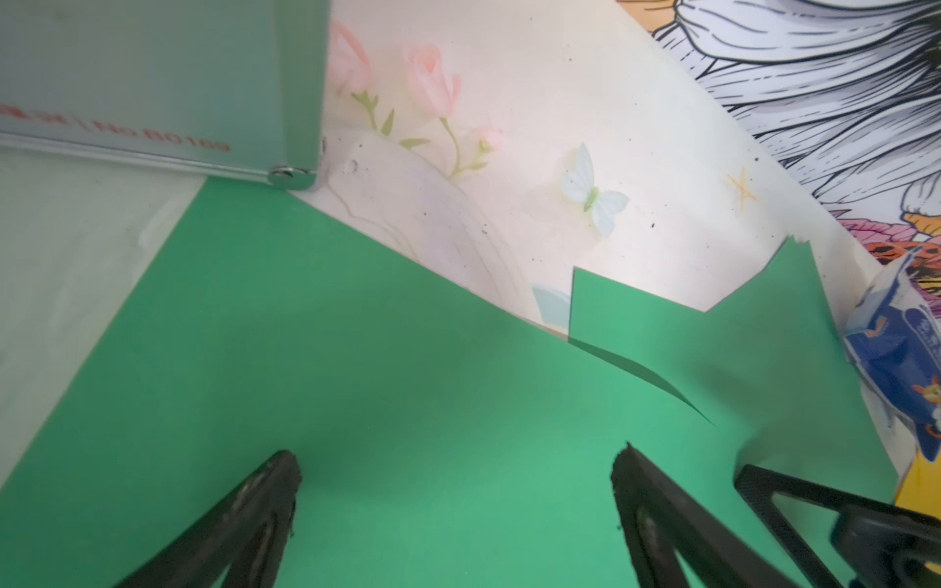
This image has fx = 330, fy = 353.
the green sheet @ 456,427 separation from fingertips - 0.024 m.
